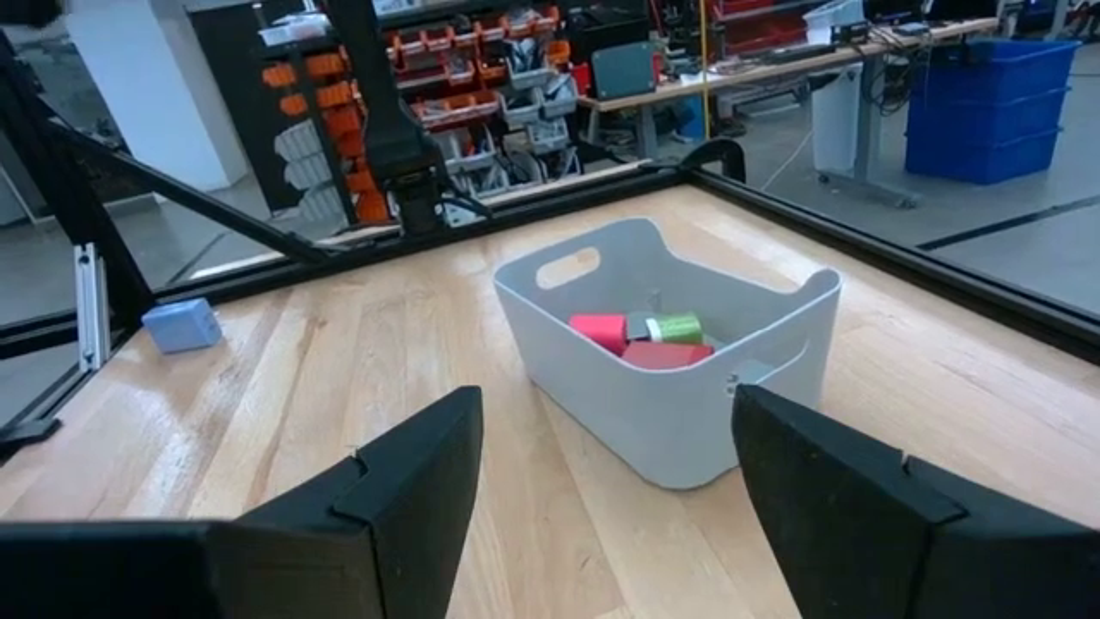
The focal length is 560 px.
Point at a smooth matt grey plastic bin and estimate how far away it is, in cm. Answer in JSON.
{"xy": [655, 411], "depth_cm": 25.8}
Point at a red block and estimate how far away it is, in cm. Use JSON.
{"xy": [655, 355], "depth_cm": 35.5}
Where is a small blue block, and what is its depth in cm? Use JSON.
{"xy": [181, 324], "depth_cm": 56.6}
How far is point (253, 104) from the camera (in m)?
3.656
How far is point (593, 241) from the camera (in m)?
0.430
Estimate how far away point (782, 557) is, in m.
0.087
